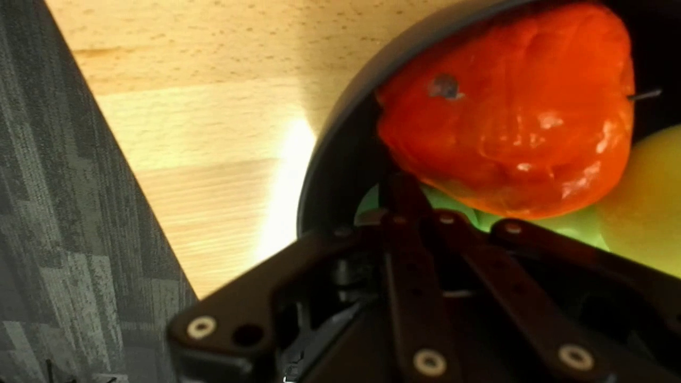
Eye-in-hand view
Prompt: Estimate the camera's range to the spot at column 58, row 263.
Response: 1.464 metres.

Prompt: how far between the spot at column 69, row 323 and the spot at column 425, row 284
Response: 2.075 metres.

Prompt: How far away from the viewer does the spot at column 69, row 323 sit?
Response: 1.693 metres.

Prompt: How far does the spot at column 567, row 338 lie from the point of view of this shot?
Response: 0.073 metres.

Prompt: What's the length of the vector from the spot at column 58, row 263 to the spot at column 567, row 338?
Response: 1.792 metres.

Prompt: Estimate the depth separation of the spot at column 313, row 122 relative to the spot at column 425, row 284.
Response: 0.102 metres.

